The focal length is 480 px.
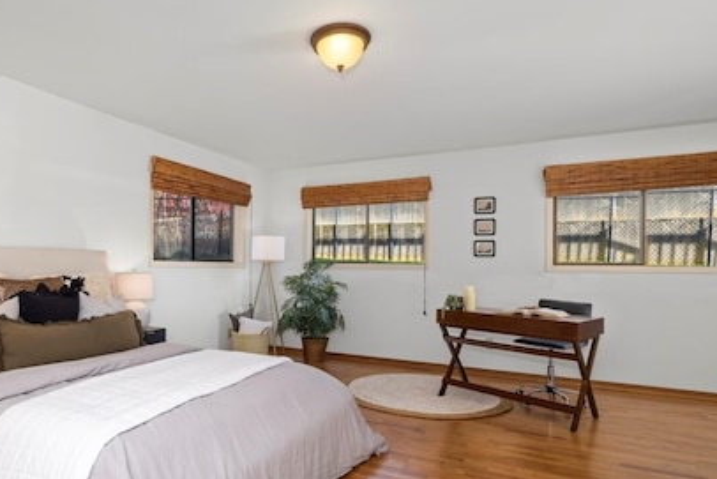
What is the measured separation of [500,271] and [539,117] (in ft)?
5.44

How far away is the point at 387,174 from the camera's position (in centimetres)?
594

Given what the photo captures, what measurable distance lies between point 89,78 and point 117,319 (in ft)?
5.78

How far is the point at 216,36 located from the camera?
8.86ft

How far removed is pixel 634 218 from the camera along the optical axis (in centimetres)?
513

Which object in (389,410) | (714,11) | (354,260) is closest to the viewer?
(714,11)

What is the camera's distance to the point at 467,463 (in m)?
2.92

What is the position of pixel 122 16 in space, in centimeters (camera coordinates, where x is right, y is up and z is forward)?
(-124, 117, 242)

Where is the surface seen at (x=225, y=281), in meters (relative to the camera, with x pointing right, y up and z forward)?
(-1.62, -0.51, 5.57)

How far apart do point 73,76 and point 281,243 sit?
3013 mm

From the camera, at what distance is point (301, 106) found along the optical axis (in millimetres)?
4007

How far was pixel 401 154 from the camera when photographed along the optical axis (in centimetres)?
577

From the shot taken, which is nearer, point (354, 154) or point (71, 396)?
point (71, 396)

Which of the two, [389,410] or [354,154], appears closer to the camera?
[389,410]

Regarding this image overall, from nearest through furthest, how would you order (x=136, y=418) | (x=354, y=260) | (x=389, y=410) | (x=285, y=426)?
(x=136, y=418) → (x=285, y=426) → (x=389, y=410) → (x=354, y=260)

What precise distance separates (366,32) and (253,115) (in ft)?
5.74

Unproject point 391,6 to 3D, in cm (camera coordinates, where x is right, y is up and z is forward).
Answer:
(14, 116, 253)

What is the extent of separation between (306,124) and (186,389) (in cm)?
304

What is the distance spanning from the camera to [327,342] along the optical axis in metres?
5.80

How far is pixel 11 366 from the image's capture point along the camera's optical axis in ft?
6.92

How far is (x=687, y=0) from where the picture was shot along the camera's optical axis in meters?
2.69

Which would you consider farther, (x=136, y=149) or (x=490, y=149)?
(x=490, y=149)

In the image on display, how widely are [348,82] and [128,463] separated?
2.87 m
